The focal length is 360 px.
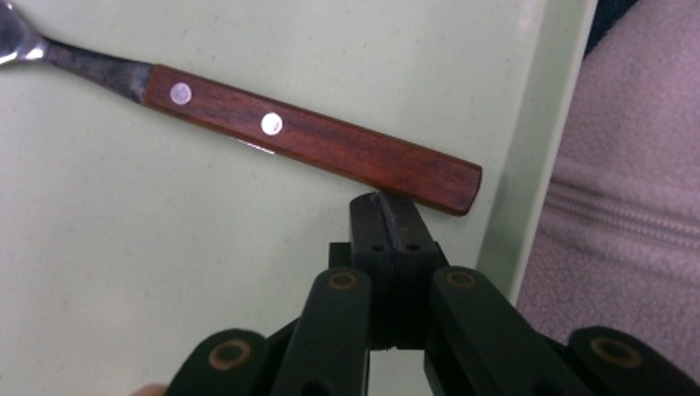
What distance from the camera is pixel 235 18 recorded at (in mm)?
122

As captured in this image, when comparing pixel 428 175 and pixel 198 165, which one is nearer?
pixel 428 175

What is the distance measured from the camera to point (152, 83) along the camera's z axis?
0.111m

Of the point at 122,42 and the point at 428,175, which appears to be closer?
the point at 428,175

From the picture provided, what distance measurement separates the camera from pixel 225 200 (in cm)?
12.1

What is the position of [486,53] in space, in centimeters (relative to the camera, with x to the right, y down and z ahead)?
(4.7, -4.9, 12.2)

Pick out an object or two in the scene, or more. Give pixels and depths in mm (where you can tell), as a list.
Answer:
- handle (331, 144): 113 mm
- fleece sleeve (636, 190)

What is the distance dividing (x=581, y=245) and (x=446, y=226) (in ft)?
0.157

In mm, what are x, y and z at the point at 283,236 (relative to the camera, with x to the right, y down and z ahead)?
(-22, 13, 121)

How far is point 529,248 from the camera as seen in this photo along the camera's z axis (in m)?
0.114

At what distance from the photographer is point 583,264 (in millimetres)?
123

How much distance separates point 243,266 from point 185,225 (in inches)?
0.95

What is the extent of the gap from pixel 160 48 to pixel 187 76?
0.023 meters

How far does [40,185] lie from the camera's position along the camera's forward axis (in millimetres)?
122

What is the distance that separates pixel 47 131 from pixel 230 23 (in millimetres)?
73

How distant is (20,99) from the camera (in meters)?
0.122

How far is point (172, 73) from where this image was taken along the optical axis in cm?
11.1
